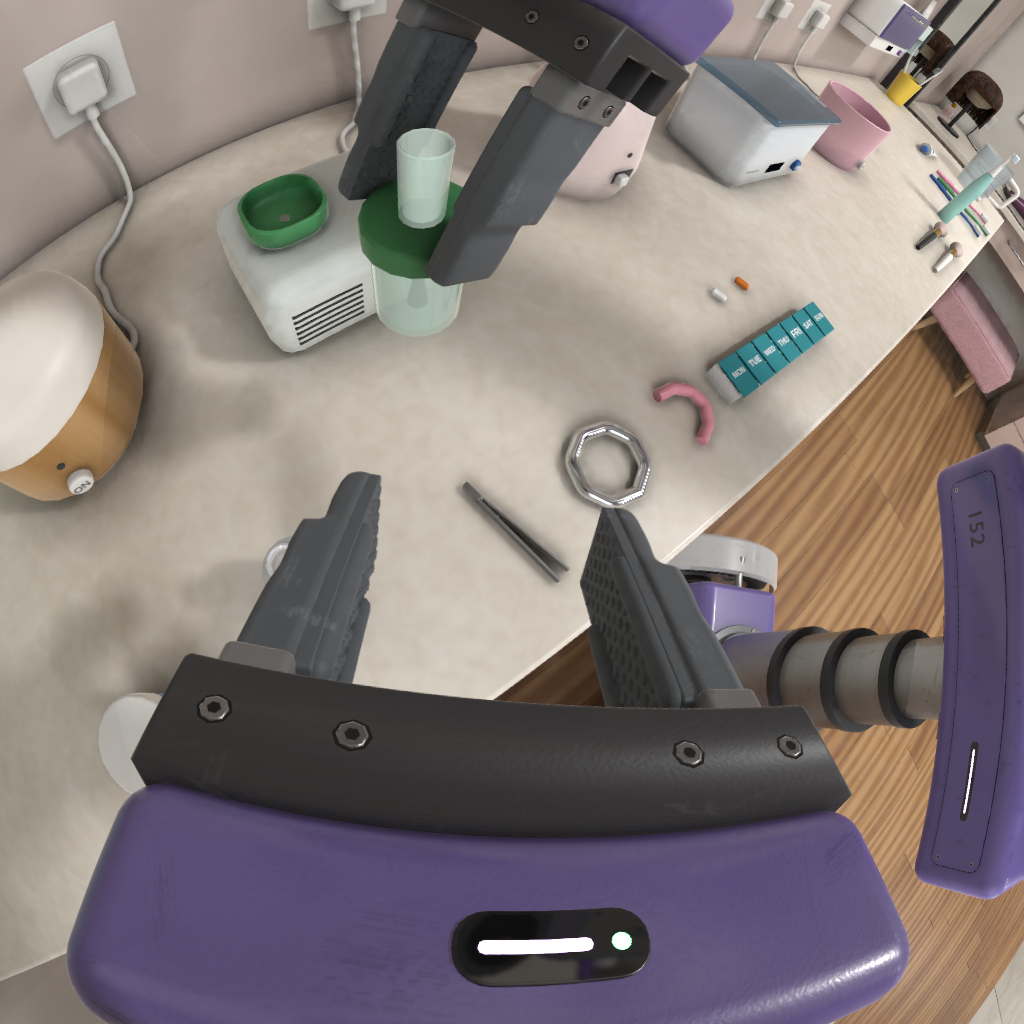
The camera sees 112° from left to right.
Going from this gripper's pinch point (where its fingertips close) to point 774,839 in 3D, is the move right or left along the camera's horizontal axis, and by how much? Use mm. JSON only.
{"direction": "right", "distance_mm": 39}

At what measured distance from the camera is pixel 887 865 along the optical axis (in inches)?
46.61

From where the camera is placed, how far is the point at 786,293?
45.5cm

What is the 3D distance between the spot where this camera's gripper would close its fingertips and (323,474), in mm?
204

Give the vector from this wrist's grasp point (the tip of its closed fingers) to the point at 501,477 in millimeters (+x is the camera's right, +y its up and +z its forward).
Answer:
(1, 28, 189)

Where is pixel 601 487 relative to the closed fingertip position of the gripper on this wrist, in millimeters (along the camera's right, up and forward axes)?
(69, 23, 202)

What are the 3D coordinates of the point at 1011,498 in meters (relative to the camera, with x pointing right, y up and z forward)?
(0.404, 0.011, 0.287)

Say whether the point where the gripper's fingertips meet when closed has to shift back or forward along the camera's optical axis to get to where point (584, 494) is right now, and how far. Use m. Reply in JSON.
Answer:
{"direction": "forward", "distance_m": 0.190}

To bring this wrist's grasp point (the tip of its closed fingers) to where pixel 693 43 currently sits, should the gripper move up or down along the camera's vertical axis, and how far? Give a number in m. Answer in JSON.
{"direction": "up", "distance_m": 0.138}

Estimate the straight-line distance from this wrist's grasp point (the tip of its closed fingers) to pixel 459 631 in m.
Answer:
0.174

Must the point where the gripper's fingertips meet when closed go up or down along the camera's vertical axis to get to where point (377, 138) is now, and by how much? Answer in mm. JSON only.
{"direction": "up", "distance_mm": 140}

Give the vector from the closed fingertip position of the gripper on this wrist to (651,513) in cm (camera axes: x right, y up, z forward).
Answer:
(10.5, 0.5, 20.4)

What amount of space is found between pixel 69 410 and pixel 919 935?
2.709m

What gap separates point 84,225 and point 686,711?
588mm

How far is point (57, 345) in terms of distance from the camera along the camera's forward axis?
0.633 ft

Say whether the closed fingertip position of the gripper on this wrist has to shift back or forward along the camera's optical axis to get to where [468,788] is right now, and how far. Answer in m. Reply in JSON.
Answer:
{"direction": "back", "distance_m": 0.100}

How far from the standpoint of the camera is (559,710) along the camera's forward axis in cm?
6.6

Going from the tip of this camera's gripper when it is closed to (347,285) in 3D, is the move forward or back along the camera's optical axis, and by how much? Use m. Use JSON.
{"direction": "forward", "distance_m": 0.142}

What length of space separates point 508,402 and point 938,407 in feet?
7.811

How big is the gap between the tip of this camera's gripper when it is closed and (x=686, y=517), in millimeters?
248
